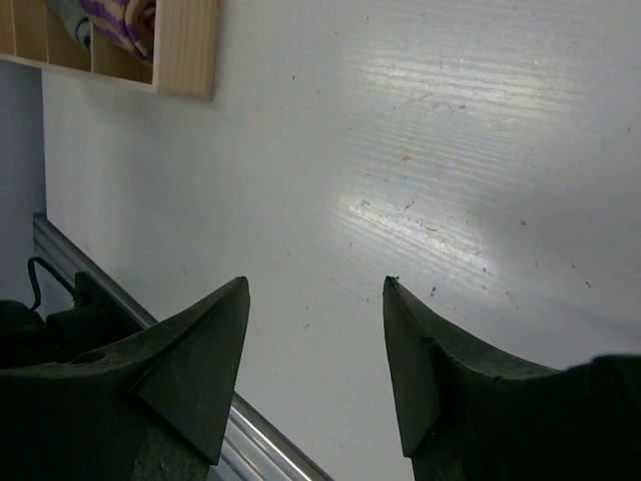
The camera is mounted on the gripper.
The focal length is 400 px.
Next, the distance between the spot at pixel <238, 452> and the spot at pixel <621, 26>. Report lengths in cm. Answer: ~42.0 centimetres
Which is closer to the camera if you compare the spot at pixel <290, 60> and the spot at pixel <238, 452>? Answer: the spot at pixel <290, 60>
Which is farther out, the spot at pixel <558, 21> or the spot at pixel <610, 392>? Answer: the spot at pixel <558, 21>
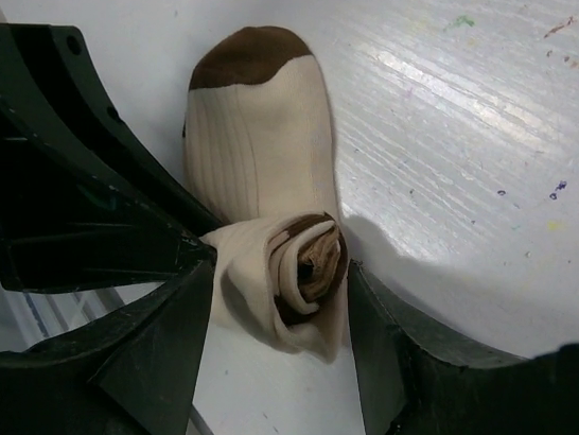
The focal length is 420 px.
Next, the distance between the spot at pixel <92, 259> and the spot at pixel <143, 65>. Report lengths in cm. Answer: ~14.5 centimetres
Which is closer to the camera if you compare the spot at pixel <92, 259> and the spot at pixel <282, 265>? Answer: the spot at pixel <282, 265>
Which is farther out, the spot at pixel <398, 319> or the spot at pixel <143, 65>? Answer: the spot at pixel <143, 65>
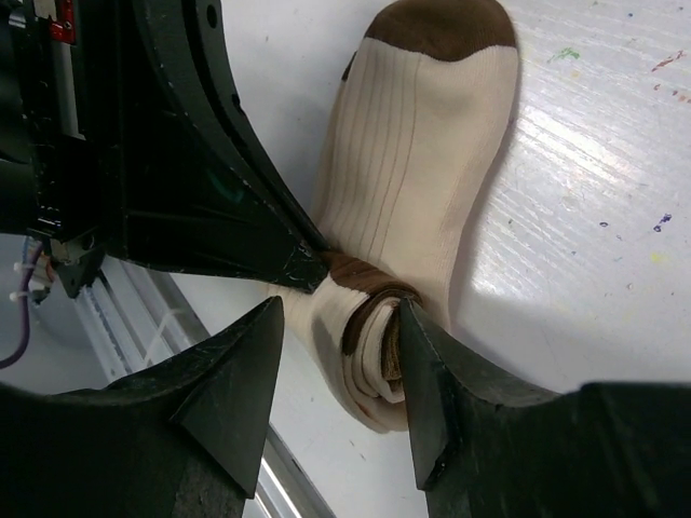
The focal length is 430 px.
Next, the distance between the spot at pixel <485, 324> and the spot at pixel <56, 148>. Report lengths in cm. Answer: ~16.3 centimetres
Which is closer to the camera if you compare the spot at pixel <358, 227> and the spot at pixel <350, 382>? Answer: the spot at pixel <350, 382>
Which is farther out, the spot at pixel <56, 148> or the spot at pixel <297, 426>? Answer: the spot at pixel <297, 426>
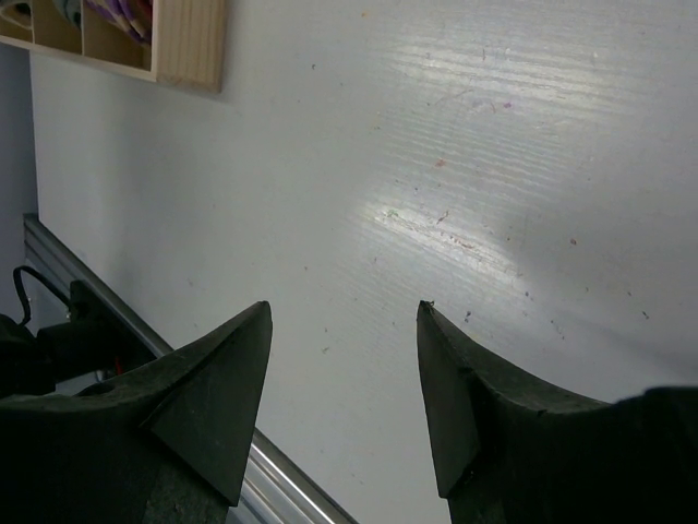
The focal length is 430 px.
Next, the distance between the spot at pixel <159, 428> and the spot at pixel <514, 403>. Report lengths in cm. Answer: ~5.6 centimetres
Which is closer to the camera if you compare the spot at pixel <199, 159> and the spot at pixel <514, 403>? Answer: the spot at pixel <514, 403>
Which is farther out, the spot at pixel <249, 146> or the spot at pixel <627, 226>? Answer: the spot at pixel <249, 146>
